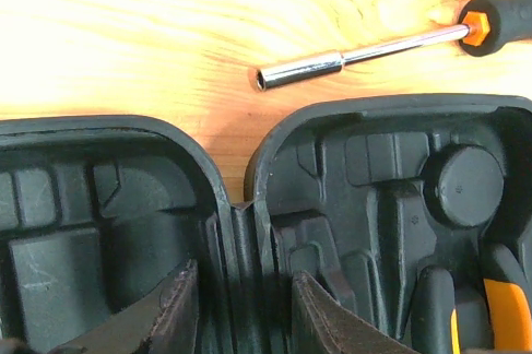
Input: If this photo were rotated 180 degrees, would the black tool case at column 35, row 227 end up left of centre?
Output: no
Input: Suppose the planner mirrors the frame horizontally. Which side, left or right, holds the black tool case at column 35, row 227?
Output: right
